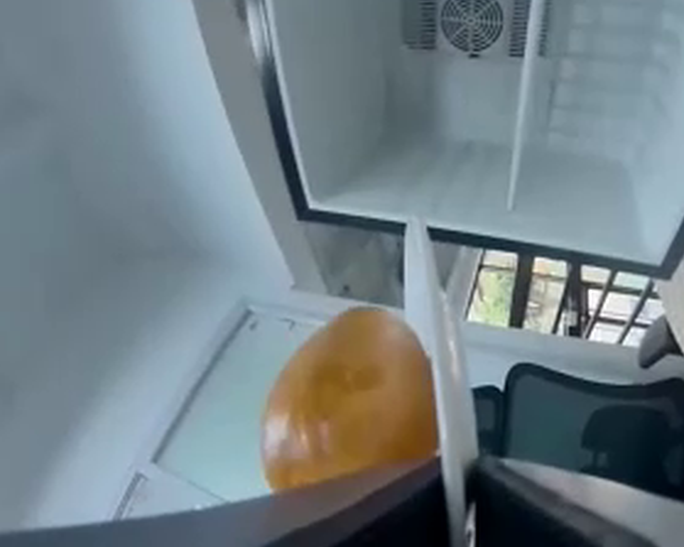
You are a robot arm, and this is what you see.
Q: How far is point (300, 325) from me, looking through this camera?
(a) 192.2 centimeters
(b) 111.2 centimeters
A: a
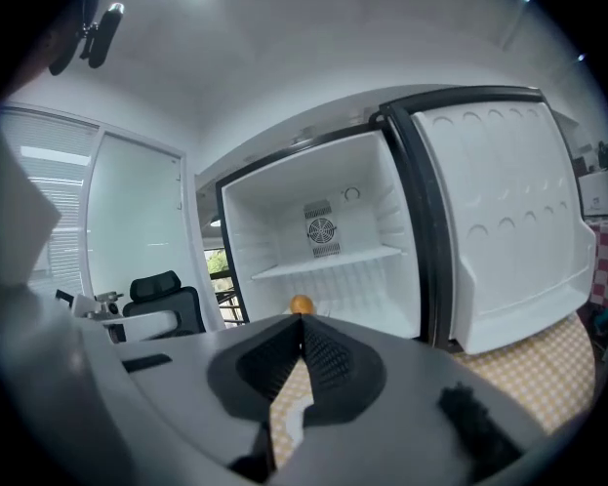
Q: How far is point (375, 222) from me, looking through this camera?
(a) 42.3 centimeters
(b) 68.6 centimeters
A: a
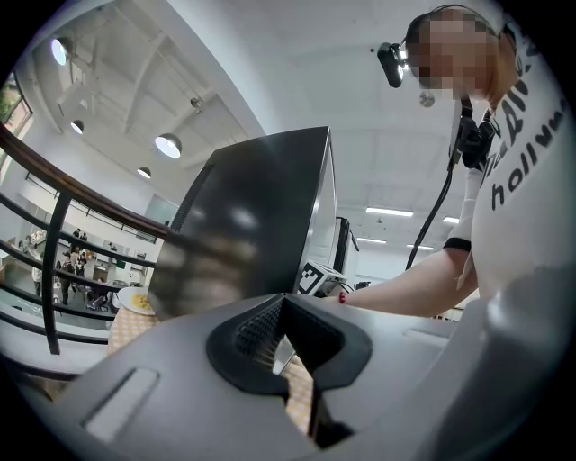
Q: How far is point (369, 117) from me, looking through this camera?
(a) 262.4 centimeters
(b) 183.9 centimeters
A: b
